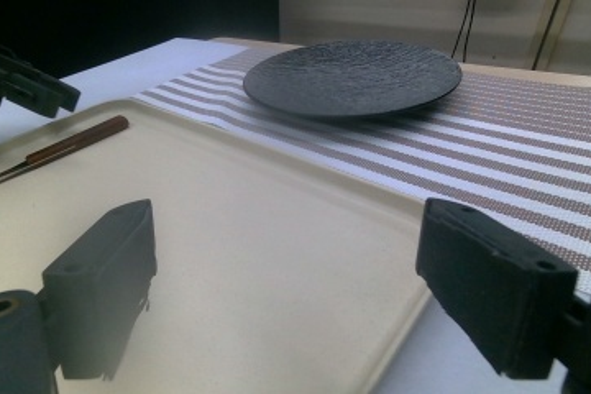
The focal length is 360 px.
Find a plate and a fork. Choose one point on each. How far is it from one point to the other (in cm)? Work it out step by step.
Plate: pixel (353, 77), depth: about 38.1 cm
Fork: pixel (22, 168), depth: about 31.2 cm
Gap in the image plane: about 32.7 cm
Depth gap = 38.1 - 31.2 = 6.9 cm
Straight-line distance = sqrt(gap in the image plane^2 + depth gap^2) = sqrt(32.7^2 + 6.9^2) = 33.4 cm
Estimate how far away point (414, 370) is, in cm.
14.1
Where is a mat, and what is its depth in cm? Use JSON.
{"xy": [498, 140], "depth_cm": 26.6}
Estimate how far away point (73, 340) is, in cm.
6.6
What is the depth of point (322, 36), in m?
1.57
